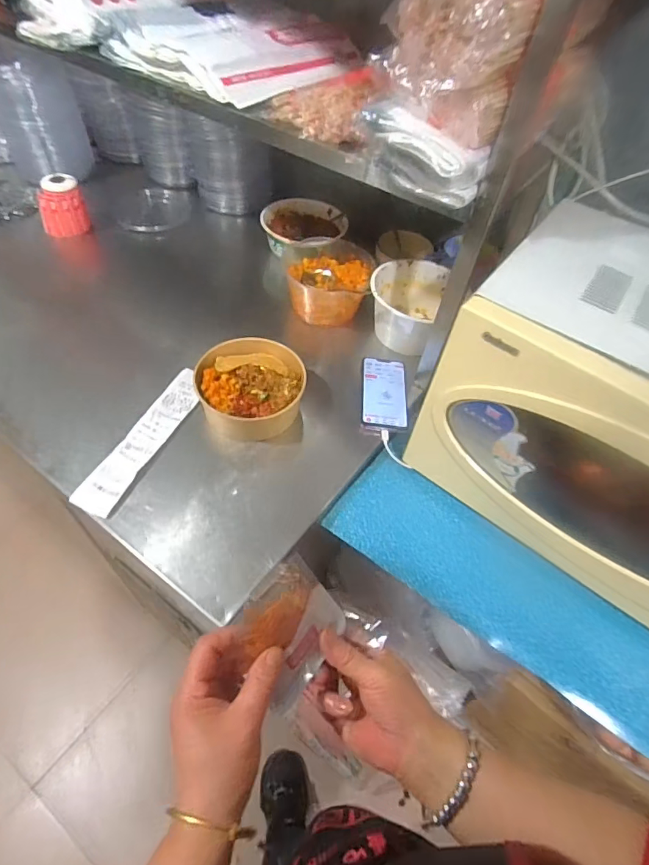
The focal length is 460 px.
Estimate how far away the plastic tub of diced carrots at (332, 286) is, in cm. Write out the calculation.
Edge pixels: (285, 269), (374, 269)
Actual size parallel to the image plane ≈ 16.4 cm
Size in the image = 374 − 285 = 89 px
Distance from the camera = focal length × actual size ÷ size in the image = 460 × 16.4 ÷ 89 = 84.8 cm
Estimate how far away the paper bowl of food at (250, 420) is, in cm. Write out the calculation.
Edge pixels: (194, 384), (306, 384)
Actual size parallel to the image plane ≈ 16.7 cm
Size in the image = 306 − 194 = 112 px
Distance from the camera = focal length × actual size ÷ size in the image = 460 × 16.7 ÷ 112 = 68.6 cm
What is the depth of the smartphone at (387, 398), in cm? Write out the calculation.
Edge pixels: (384, 360), (382, 429)
Actual size parallel to the image plane ≈ 11.1 cm
Size in the image = √((384 − 382)² + (429 − 360)²) = 69 px
Distance from the camera = focal length × actual size ÷ size in the image = 460 × 11.1 ÷ 69 = 74.0 cm
